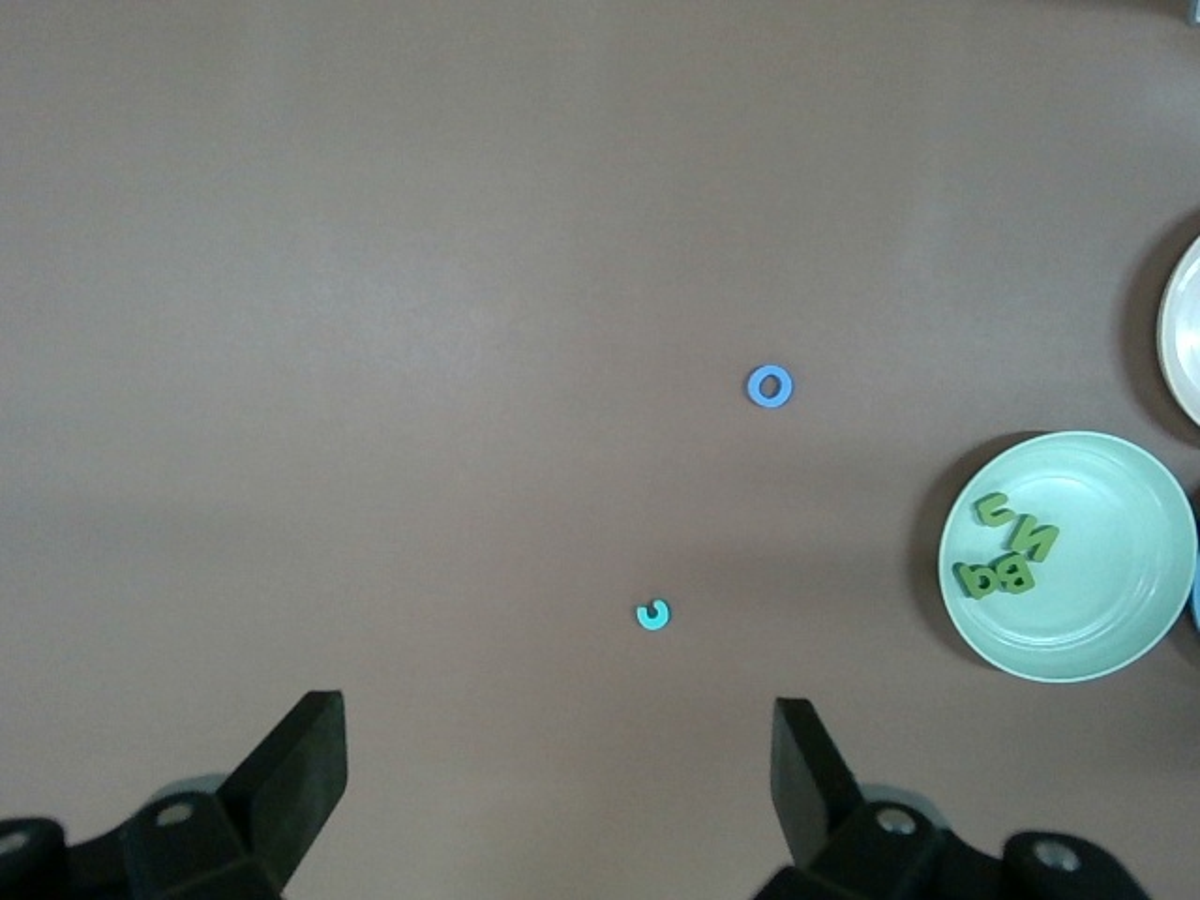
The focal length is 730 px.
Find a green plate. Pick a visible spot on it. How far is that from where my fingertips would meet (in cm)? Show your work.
Where the fingertips would meet: at (560, 732), depth ≈ 16.4 cm
Green plate: at (1110, 589), depth ≈ 57.6 cm
Ahead = object depth − fingertip depth = 57.6 − 16.4 = 41.2 cm
Right of the fingertips ≈ 41.4 cm
Down from the fingertips ≈ 4.3 cm
Straight-line distance = √(ahead² + right² + down²) = √(41.2² + 41.4² + 4.3²) = 58.6 cm
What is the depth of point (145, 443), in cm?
57.9
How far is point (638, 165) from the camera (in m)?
0.553
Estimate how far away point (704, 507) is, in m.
0.579
